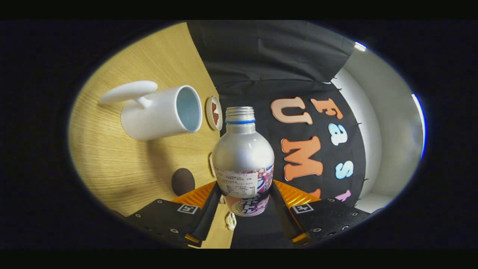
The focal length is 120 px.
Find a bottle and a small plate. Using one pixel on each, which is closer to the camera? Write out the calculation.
Bottle: pixel (243, 152), depth ≈ 10.2 cm
Small plate: pixel (213, 99), depth ≈ 54.5 cm
Compare the depths: 10.2 < 54.5
Answer: bottle
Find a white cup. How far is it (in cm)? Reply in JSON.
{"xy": [161, 114], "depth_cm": 10.9}
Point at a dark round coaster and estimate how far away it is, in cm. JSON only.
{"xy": [183, 183], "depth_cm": 29.3}
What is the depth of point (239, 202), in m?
0.118
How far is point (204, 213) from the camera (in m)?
0.074
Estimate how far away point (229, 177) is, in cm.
10.7
